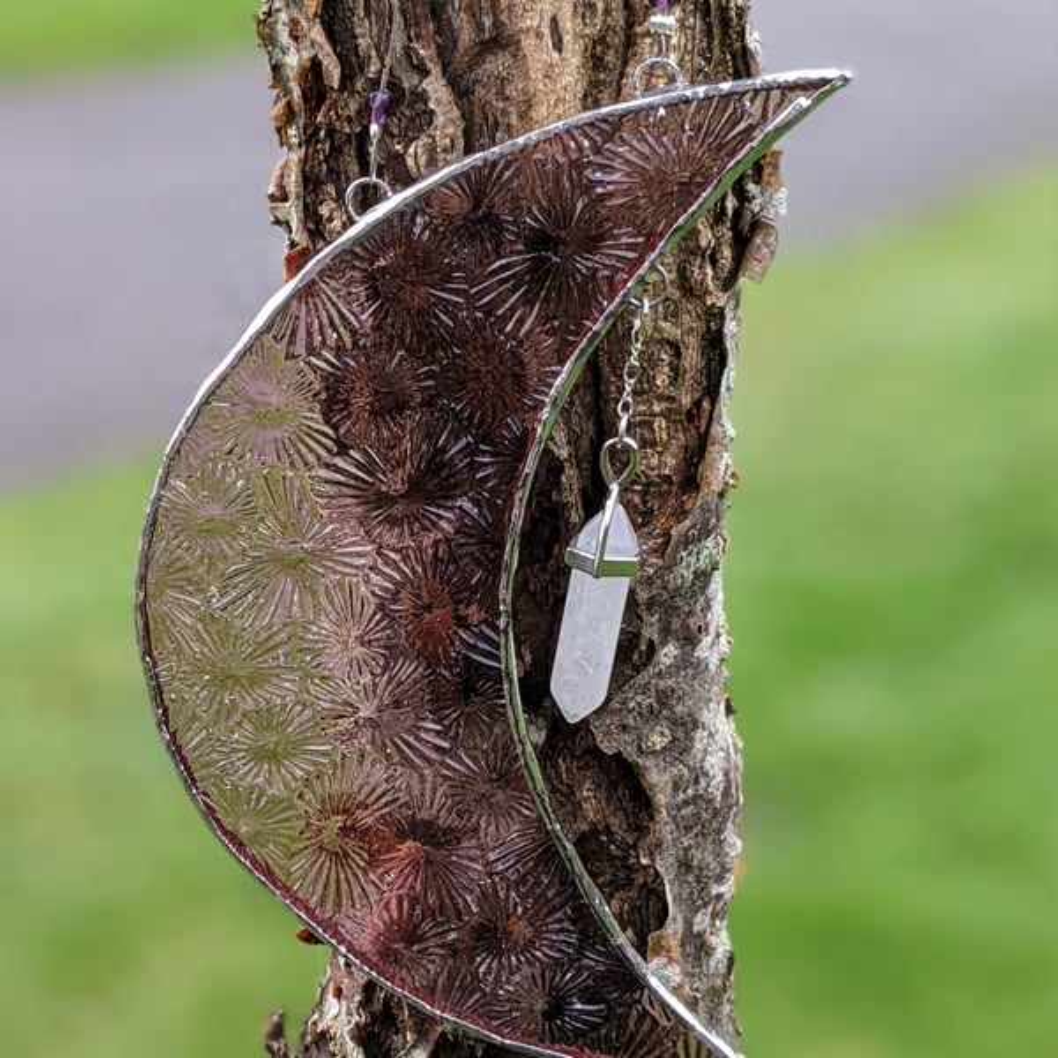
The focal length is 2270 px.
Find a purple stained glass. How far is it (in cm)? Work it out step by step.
Position in the image: (415, 566)
Opposite edges: (365, 968), (492, 150)
Apparent span = sqrt((492 - 365)^2 + (968 - 150)^2) = 828 px
Physical span: about 12.5 cm
Depth = focal length * physical span / apparent span = 2270 * 12.5 / 828 = 34.3 cm
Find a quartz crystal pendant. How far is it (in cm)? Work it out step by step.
Position in the image: (593, 610)
Opposite edges: (572, 722), (616, 489)
Apparent span = sqrt((616 - 572)^2 + (722 - 489)^2) = 237 px
Physical span: about 3.5 cm
Depth = focal length * physical span / apparent span = 2270 * 3.5 / 237 = 33.5 cm
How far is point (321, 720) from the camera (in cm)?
34.7
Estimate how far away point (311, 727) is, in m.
0.35
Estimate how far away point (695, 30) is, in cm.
33.2
